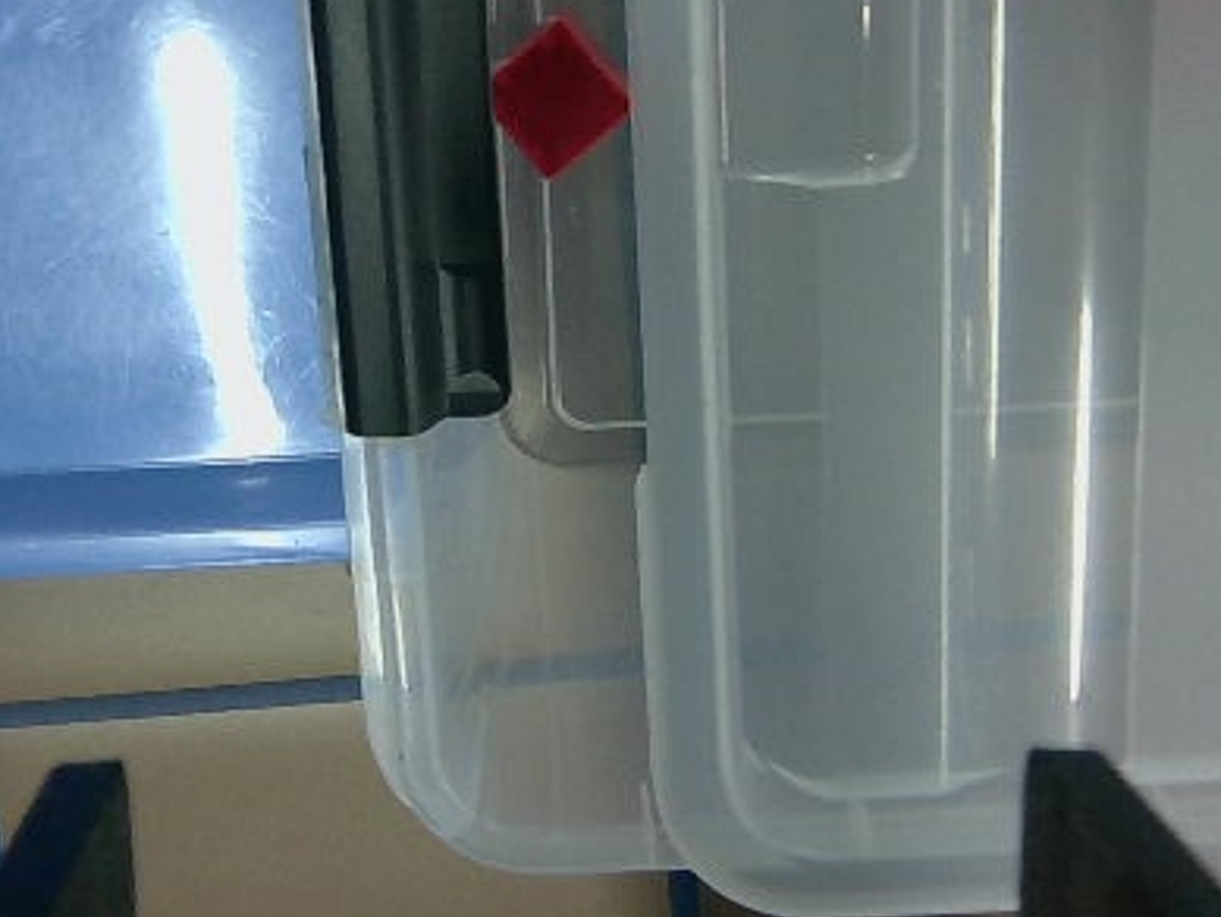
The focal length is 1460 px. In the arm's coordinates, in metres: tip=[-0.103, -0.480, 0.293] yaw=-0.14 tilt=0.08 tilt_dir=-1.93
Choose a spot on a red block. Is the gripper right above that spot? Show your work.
Red block: at (560, 92)
Going straight down, the gripper lands at: (518, 267)
Gap right in the picture ≈ 0.010 m
Gap up in the picture ≈ 0.057 m
Picture right, in the arm's axes = (cos(yaw), sin(yaw)) = (cos(-0.14), sin(-0.14)) = (0.990, -0.140)
Picture up, in the arm's axes = (-sin(yaw), cos(yaw)) = (0.140, 0.990)
Move = gap right × picture right + gap up × picture up = 0.010 × (0.990, -0.140) + 0.057 × (0.140, 0.990) = (0.018, 0.055) m
New position = tip + move = (-0.103, -0.480) + (0.018, 0.055) = (-0.085, -0.425) m
Length of the move = √(0.018² + 0.055²) = 0.058 m
Lined up (within 0.02 m)? 0.058 ≥ 0.02, so no
